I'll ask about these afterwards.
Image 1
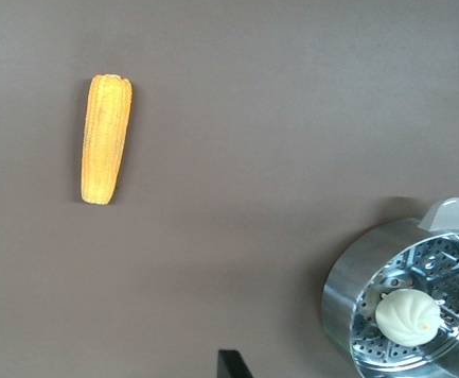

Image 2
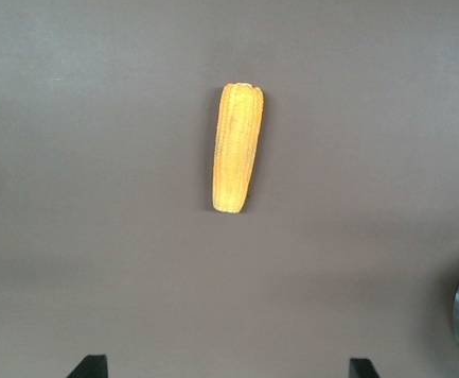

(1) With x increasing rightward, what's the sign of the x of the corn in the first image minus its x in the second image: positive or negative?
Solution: negative
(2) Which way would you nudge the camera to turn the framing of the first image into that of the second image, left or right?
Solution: left
